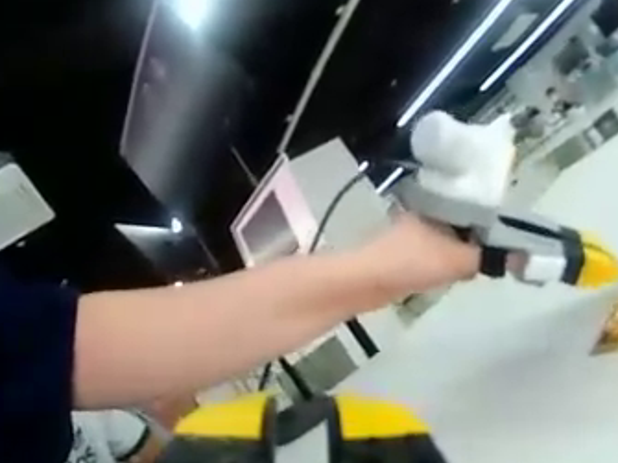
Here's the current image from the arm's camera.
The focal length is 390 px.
> Figure out the depth difference between the point at <476, 26> and the closer point at <541, 399>
Answer in centimetres. Reply in plain English.
The gap is 369.8 centimeters.
> Work out how far the point at <558, 218> is from the camera's viewpoint. Answer in centimetres. Reply in plain English.
57.9 centimeters or so.
> how far between the point at <493, 98> and the point at <427, 213>
Answer in centimetres. Reply in plain English.
roughly 515.3 centimeters
> What's the distance to the point at <530, 314> from the camera position, in centimetres? Reply in plain English.
33.9 centimeters.
> How far is the point at <543, 11> to the point at <476, 26>, in centimetres? Reply in plain English.
Around 104.2 centimeters.
